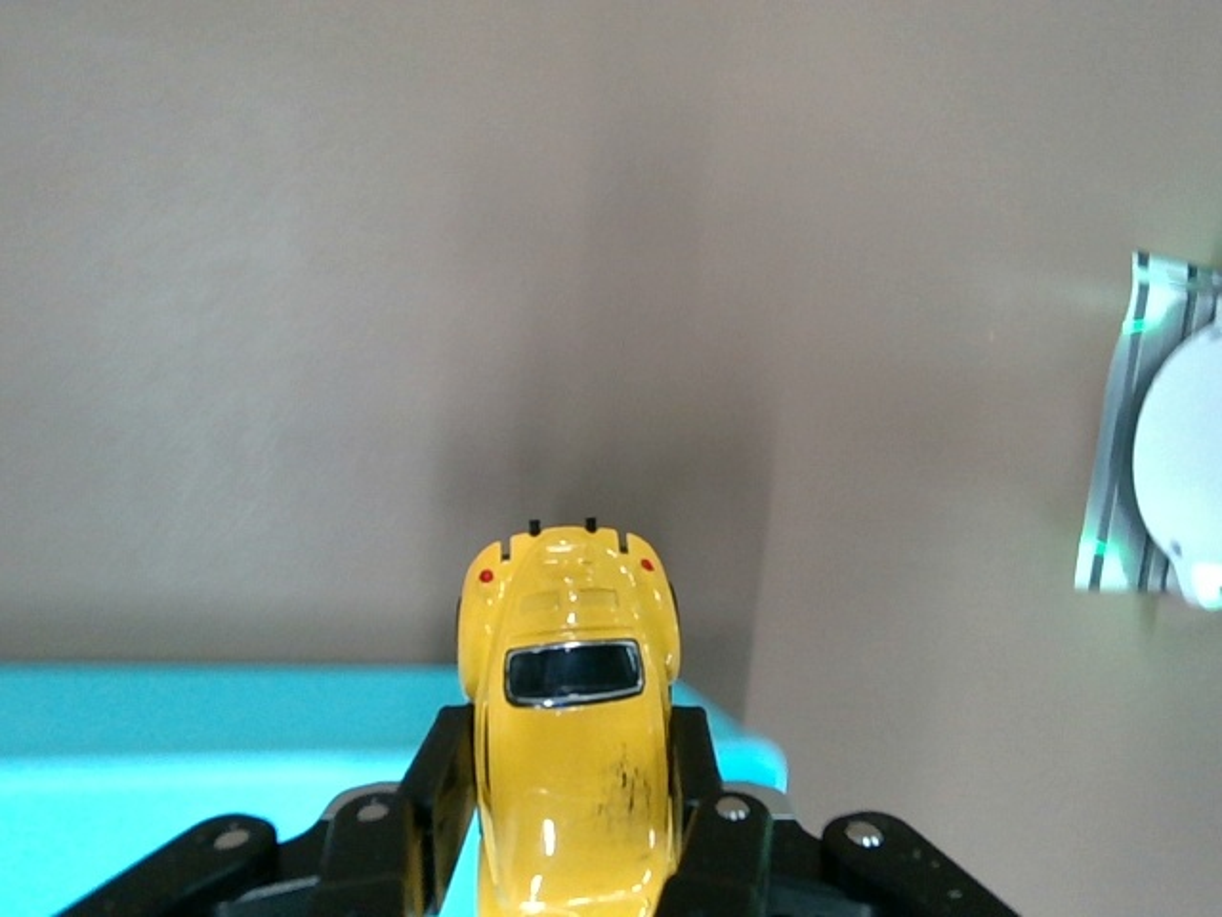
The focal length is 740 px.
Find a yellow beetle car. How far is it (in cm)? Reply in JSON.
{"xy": [566, 606], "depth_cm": 15.1}
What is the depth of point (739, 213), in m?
0.346
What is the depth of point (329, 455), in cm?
30.8
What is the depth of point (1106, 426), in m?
0.418
